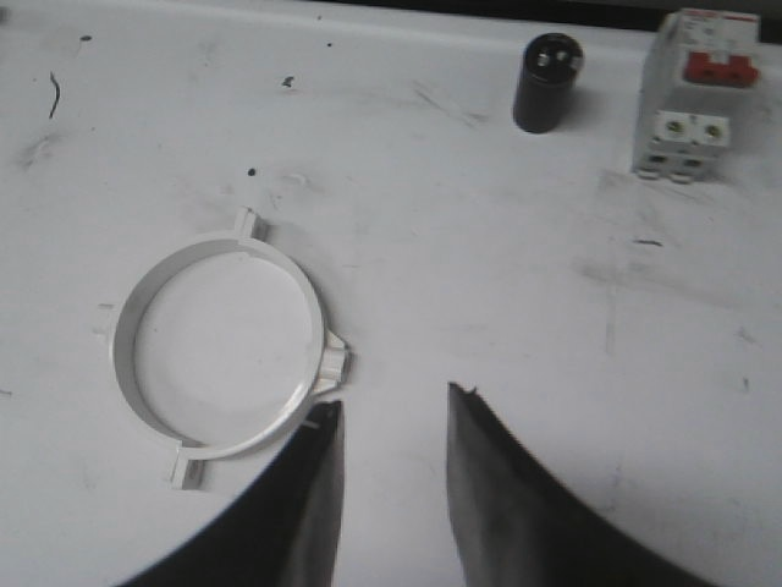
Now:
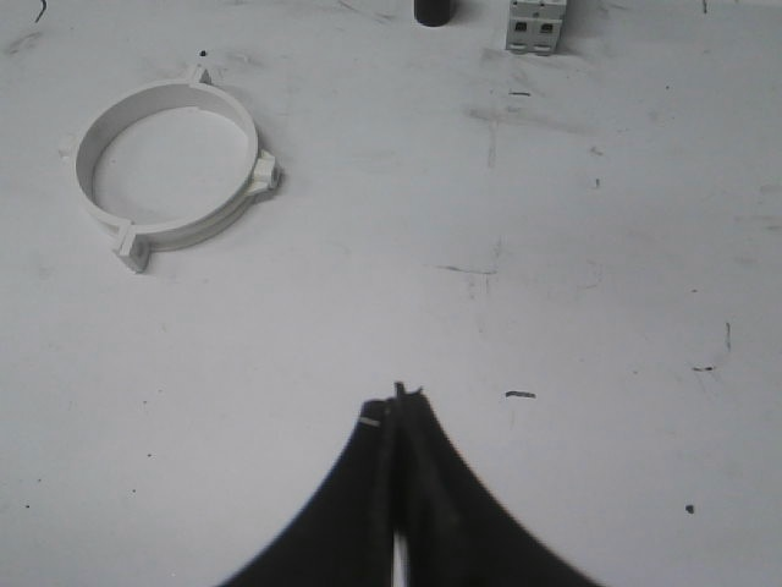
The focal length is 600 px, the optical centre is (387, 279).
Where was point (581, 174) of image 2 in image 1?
[726, 372]
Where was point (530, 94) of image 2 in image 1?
[662, 244]
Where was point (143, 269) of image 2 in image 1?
[198, 486]
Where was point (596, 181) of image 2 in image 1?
[744, 381]
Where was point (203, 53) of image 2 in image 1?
[252, 171]
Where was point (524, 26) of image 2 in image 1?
[663, 159]
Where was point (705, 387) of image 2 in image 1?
out of view
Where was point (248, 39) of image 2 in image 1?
[305, 150]
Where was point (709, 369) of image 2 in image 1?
out of view
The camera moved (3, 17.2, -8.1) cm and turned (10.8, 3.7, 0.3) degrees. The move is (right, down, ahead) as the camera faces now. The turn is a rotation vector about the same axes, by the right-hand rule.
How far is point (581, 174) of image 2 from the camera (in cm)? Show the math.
Match in image 1: (726, 372)
Lens distortion: small
Corrected for the turn = (726, 372) rotated by (-10.8, -3.7, -0.3) degrees = (692, 486)
Shift in y = 486 - 174 = 312 px
Pixels from centre = 486 - 279 = 207 px
Depth = (focal length × move down - pixels from centre × move ahead) / shift = (600 × 17.2 - 207 × (-8.1)) / 312 = (10320 - (-1676.7)) / 312 = 11996.7 / 312 = 38.5 cm
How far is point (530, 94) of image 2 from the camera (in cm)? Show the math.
Match in image 1: (662, 244)
Lens distortion: small
Corrected for the turn = (662, 244) rotated by (-10.8, -3.7, -0.3) degrees = (618, 356)
Shift in y = 356 - 94 = 262 px
Pixels from centre = 356 - 279 = 77 px
Depth = (focal length × move down - pixels from centre × move ahead) / shift = (600 × 17.2 - 77 × (-8.1)) / 262 = (10320 - (-623.7)) / 262 = 10943.7 / 262 = 41.8 cm
